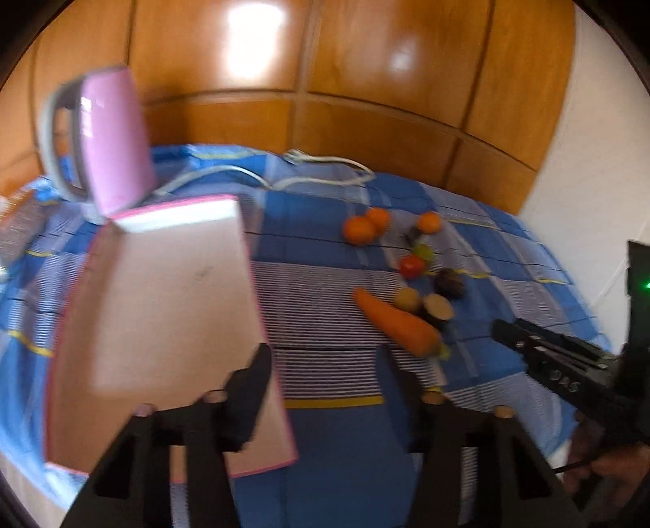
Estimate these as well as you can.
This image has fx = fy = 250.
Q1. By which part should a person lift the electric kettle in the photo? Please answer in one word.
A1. Handle

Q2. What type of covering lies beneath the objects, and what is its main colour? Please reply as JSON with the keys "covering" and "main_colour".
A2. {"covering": "tablecloth", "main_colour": "blue"}

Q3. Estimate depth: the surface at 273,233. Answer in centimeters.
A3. Around 30.3cm

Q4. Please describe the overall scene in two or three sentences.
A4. A table stands before a curved, glossy wooden wall, holding a purple kettle, a shallow pink-edged box and a loose group of fruit and vegetables. A white cable runs across the back of the table. Black robotic grippers reach in from the bottom and the right side of the view.

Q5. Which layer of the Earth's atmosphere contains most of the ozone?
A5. The stratosphere

